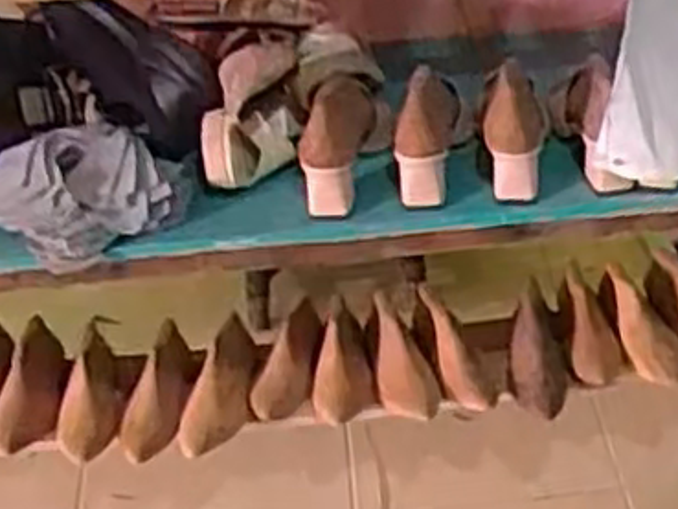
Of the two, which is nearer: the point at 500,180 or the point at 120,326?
the point at 500,180

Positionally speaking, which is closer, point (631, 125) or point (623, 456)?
point (631, 125)

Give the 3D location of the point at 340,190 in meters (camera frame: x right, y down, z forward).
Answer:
(0.003, -0.070, 1.301)

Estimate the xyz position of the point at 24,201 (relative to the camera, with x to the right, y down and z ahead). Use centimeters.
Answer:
(-32.4, -5.5, 129.4)

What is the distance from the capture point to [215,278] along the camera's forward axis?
1703mm

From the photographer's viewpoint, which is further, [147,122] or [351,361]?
[351,361]

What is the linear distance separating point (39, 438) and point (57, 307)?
0.722 ft

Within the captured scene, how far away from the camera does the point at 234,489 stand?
1.853 metres

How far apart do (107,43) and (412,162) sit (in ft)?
1.303

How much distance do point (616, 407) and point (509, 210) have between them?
690 mm

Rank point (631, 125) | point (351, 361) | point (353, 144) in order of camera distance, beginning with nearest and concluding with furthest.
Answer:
point (631, 125) < point (353, 144) < point (351, 361)

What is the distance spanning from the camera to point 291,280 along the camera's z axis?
2.151m

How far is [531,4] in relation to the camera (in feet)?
5.507

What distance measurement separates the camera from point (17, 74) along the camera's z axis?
1455 mm

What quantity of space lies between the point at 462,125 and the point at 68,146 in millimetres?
437

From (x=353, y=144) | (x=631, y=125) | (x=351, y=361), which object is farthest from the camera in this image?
(x=351, y=361)

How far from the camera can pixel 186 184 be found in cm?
138.5

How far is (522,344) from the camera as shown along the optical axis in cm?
168.8

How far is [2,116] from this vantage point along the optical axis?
57.49 inches

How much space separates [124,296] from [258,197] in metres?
0.490

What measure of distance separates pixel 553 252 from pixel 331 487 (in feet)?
1.762

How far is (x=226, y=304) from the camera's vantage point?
1749 millimetres

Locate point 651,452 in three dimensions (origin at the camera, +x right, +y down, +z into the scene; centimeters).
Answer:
(49.6, 31.7, 184.9)
